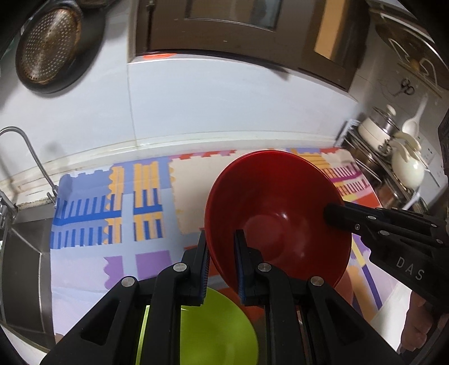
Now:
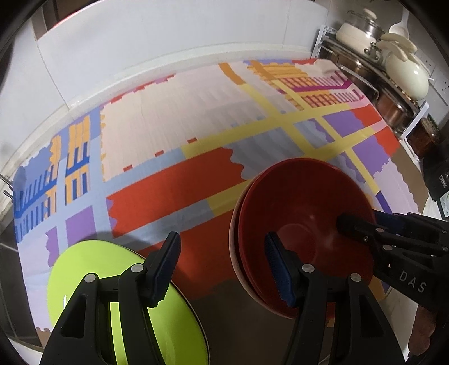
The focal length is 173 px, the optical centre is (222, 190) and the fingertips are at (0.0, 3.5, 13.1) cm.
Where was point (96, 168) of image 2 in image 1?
[171, 219]
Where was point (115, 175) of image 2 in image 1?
[193, 232]
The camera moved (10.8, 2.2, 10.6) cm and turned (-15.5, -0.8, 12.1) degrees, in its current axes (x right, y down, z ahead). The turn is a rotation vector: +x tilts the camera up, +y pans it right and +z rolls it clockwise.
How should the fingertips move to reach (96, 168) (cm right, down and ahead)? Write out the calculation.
Same point in image 1: (171, 219)
Lens distortion: too large to triangulate
Depth ≈ 21.2 cm
Right of the camera ≈ -19.3 cm
Down from the camera ≈ -3.4 cm
From the fingertips = (right, down, depth) − fingertips = (-19.3, -3.4, 21.2) − (0.0, 3.5, 13.1) = (-19.3, -6.9, 8.1) cm
Would the fingertips close on that exact spot? no
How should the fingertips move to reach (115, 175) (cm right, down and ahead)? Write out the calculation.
Same point in image 1: (193, 232)
Lens distortion: too large to triangulate
Depth ≈ 20.8 cm
Right of the camera ≈ -15.0 cm
Down from the camera ≈ -2.1 cm
From the fingertips = (right, down, depth) − fingertips = (-15.0, -2.1, 20.8) − (0.0, 3.5, 13.1) = (-15.0, -5.6, 7.7) cm
Would the fingertips close on that exact spot? no
